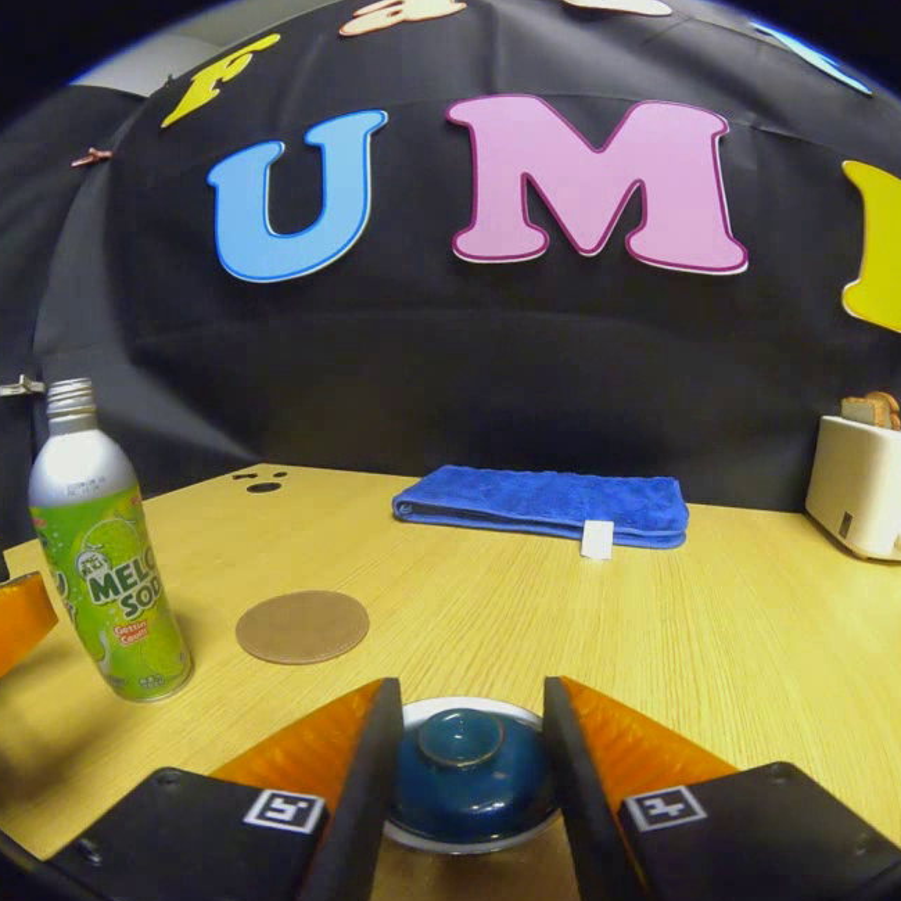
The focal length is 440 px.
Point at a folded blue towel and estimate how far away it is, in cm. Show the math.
Location: (541, 503)
Edges: (392, 506), (687, 521)
Span in the image = √((687 - 392)² + (521 - 506)²) = 295 px
Actual span ≈ 38.0 cm
Distance from the camera = focal length × actual span / span in the image = 440 × 38.0 / 295 = 56.7 cm
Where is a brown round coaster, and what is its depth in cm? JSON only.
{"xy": [302, 625], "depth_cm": 30.5}
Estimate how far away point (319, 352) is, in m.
0.65
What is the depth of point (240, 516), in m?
0.57
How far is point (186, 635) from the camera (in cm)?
27.5
